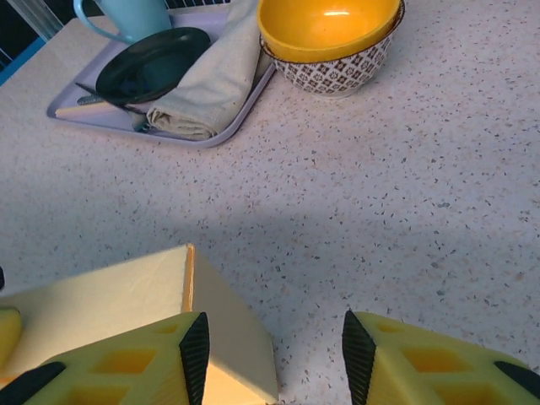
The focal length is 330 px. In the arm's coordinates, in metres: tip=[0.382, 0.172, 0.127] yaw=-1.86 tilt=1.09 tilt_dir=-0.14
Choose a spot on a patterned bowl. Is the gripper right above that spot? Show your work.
Patterned bowl: pixel (338, 78)
Going straight down, the gripper lands at: (333, 382)
Error right in the image ≈ 0.034 m
Error up in the image ≈ 0.204 m
Image right, in the arm's axes = (cos(yaw), sin(yaw)) = (cos(-1.86), sin(-1.86)) = (-0.285, -0.958)
Image up, in the arm's axes = (-sin(yaw), cos(yaw)) = (0.958, -0.285)
Move = error right × image right + error up × image up = 0.034 × (-0.285, -0.958) + 0.204 × (0.958, -0.285) = (0.186, -0.091) m
New position = tip + move = (0.382, 0.172) + (0.186, -0.091) = (0.568, 0.081) m
Length of the move = √(0.186² + (-0.091)²) = 0.207 m
Lined up (within 0.02 m)? 0.207 ≥ 0.02, so no
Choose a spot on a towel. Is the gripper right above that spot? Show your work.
Towel: pixel (211, 94)
Going straight down, the gripper lands at: (333, 382)
Error right in the image ≈ -0.086 m
Error up in the image ≈ 0.249 m
Image right, in the arm's axes = (cos(yaw), sin(yaw)) = (cos(-1.86), sin(-1.86)) = (-0.285, -0.958)
Image up, in the arm's axes = (-sin(yaw), cos(yaw)) = (0.958, -0.285)
Move = error right × image right + error up × image up = -0.086 × (-0.285, -0.958) + 0.249 × (0.958, -0.285) = (0.263, 0.011) m
New position = tip + move = (0.382, 0.172) + (0.263, 0.011) = (0.645, 0.183) m
Length of the move = √(0.263² + 0.011²) = 0.263 m
Lined up (within 0.02 m)? 0.263 ≥ 0.02, so no
